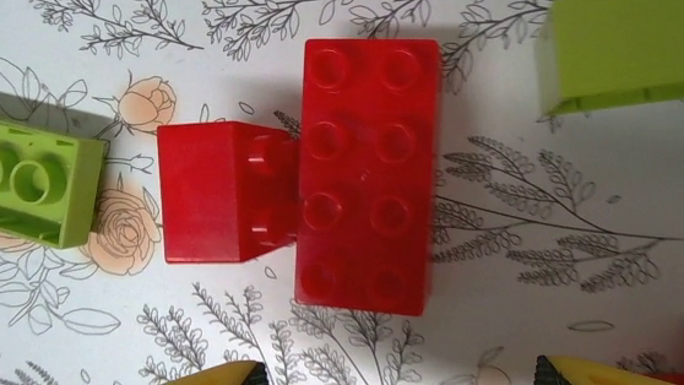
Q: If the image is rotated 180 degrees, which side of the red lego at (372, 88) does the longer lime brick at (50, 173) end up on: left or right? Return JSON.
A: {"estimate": "right"}
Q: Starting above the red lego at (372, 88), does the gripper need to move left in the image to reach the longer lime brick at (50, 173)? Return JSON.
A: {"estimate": "yes"}
